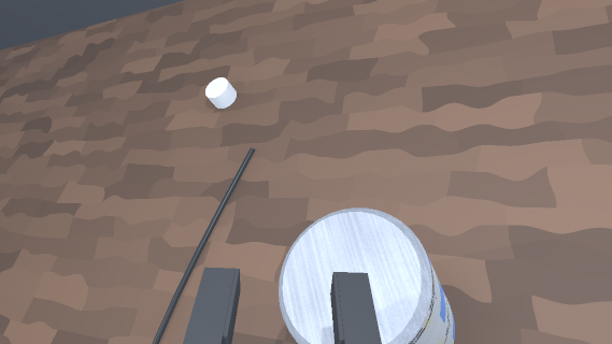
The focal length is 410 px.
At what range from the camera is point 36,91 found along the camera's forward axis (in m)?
0.668

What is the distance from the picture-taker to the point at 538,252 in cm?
26.3

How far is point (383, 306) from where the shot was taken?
0.175 m

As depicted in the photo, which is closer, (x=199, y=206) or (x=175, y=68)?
(x=199, y=206)

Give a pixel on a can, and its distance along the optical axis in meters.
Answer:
(392, 280), 0.179 meters

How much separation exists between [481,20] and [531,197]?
18.4cm

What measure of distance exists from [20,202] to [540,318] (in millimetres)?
581

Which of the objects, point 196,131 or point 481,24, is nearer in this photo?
point 481,24

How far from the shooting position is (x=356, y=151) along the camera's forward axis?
14.05 inches

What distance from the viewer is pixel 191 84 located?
19.85 inches

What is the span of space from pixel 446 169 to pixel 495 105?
67 mm

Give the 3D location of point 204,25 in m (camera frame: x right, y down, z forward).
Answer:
(-0.142, -0.207, 0.564)

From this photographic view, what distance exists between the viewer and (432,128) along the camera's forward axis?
339 millimetres

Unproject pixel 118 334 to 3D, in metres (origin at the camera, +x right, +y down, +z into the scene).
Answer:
(-0.165, 0.144, 0.357)

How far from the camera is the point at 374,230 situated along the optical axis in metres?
0.194

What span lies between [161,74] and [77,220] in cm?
21.6

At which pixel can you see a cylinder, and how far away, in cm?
(221, 92), 43.9 cm

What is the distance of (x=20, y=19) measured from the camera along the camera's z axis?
85.0 cm

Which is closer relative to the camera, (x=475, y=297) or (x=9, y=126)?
(x=475, y=297)
